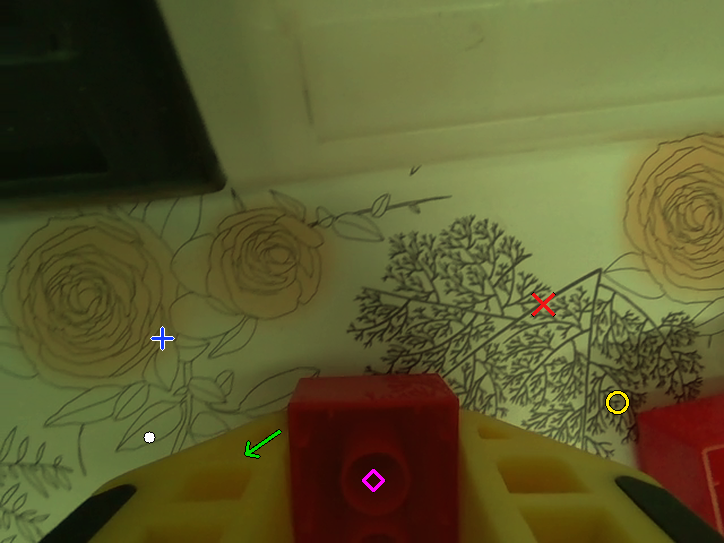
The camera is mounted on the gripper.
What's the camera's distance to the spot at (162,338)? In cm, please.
10.2 centimetres.
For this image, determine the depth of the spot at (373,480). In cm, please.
8.0 centimetres.
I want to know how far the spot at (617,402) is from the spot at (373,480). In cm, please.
6.5 centimetres.
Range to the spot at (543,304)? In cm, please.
10.5 centimetres.
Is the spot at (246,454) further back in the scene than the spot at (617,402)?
Nope.
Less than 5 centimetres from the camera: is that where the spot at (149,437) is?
Nope.
